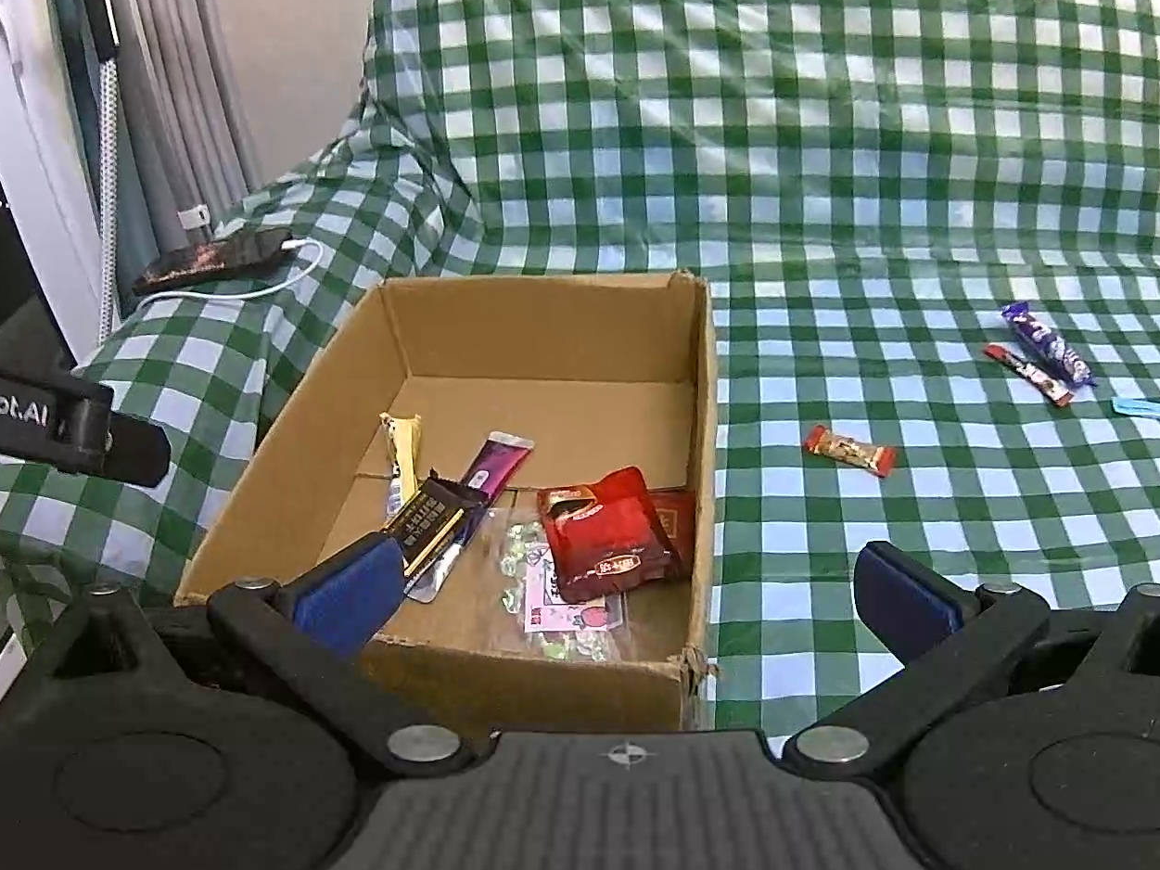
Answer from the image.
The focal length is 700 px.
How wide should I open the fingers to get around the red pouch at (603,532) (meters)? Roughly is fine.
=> Close to 0.07 meters.
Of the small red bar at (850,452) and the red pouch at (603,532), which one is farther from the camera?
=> The small red bar is farther.
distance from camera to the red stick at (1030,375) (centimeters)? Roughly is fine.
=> The red stick at (1030,375) sits about 59 centimeters away.
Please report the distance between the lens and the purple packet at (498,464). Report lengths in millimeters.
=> 509 millimeters or so.
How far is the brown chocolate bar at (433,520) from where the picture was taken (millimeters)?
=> Roughly 442 millimeters.
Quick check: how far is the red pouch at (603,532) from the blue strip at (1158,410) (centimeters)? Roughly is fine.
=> Roughly 54 centimeters in a straight line.
